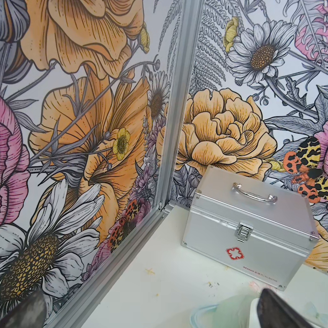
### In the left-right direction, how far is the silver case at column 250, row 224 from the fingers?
Right: 8 inches.

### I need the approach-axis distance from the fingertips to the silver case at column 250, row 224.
12 inches.

